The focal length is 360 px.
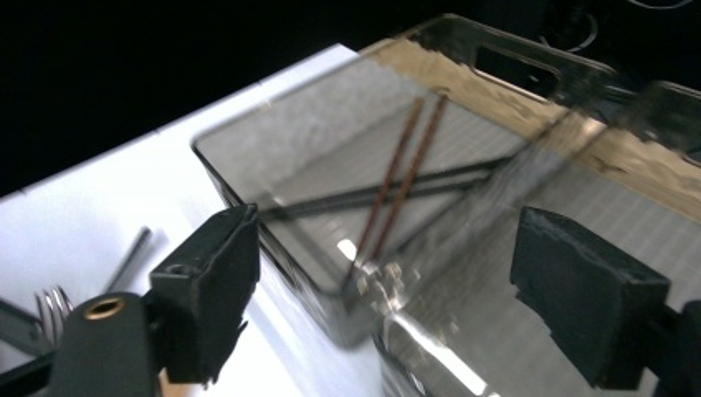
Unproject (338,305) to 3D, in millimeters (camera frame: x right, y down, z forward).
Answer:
(-5, 48, 160)

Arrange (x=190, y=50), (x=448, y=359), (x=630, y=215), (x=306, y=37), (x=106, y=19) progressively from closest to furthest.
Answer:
(x=448, y=359)
(x=630, y=215)
(x=106, y=19)
(x=190, y=50)
(x=306, y=37)

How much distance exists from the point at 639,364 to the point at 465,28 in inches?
12.74

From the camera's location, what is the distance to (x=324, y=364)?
20.9cm

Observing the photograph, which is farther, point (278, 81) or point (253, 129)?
point (278, 81)

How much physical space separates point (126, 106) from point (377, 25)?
76.0cm

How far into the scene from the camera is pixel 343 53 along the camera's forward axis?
1.477ft

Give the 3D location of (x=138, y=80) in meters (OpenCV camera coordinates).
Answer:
(-0.434, -0.241, 0.730)

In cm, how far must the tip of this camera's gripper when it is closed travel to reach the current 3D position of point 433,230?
7.5

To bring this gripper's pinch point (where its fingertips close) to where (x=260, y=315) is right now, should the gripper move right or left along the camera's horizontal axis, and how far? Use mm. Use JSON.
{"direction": "left", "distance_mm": 67}

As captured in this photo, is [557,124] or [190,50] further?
[190,50]

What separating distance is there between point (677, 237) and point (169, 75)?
85.4 centimetres

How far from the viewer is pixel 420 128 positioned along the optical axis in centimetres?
34.0

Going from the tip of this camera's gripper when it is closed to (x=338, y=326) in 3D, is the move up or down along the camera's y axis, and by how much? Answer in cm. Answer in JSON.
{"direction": "down", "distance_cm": 5.8}

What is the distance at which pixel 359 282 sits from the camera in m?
0.157

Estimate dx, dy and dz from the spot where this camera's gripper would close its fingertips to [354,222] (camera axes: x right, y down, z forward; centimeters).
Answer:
(-0.5, 1.2, 16.1)

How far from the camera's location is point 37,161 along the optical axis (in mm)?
682

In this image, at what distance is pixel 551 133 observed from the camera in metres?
0.220

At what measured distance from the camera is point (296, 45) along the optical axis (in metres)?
0.949

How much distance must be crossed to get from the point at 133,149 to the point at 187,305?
0.358 meters

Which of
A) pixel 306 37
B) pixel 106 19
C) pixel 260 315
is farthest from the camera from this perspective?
pixel 306 37

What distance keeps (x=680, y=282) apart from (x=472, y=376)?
146mm

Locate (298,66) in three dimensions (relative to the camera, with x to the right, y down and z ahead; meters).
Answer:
(-0.063, -0.160, 0.439)

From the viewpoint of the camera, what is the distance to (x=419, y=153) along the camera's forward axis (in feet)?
1.035

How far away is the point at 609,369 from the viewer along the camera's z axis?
67 millimetres

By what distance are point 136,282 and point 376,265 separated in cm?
19.3

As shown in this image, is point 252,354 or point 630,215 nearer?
point 252,354
